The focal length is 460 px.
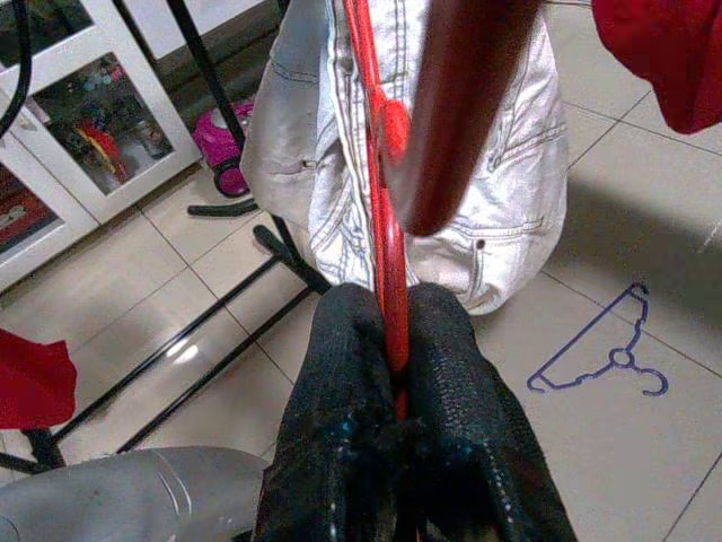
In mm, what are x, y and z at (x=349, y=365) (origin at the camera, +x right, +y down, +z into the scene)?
(-1, 14, 66)

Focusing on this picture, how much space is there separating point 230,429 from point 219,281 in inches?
15.21

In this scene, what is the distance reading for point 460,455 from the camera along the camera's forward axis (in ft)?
0.188

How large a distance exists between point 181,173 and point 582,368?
1.220m

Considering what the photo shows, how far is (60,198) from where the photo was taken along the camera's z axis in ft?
3.964

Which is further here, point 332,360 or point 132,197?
point 132,197

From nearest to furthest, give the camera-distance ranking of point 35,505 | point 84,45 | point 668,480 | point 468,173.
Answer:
1. point 468,173
2. point 35,505
3. point 668,480
4. point 84,45

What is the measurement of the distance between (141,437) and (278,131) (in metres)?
0.795

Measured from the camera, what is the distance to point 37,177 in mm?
1150

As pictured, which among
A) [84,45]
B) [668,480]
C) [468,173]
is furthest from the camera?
[84,45]

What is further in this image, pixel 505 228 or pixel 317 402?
pixel 505 228

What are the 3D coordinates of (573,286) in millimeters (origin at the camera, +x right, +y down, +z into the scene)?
(458, 37, 952)

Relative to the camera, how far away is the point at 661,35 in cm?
29.2

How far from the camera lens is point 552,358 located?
34.51 inches

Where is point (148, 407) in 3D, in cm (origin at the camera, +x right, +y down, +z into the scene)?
(-43.3, 29.1, 97.1)

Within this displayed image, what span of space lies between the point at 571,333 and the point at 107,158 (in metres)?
1.226

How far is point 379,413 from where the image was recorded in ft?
0.200

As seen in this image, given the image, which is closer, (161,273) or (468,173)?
(468,173)

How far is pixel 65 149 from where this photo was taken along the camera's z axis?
117.5 cm

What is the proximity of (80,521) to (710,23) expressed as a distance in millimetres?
481

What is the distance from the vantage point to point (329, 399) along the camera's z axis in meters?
0.062

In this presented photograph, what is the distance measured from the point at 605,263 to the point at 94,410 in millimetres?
1132

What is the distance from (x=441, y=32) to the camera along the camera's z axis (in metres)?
0.046
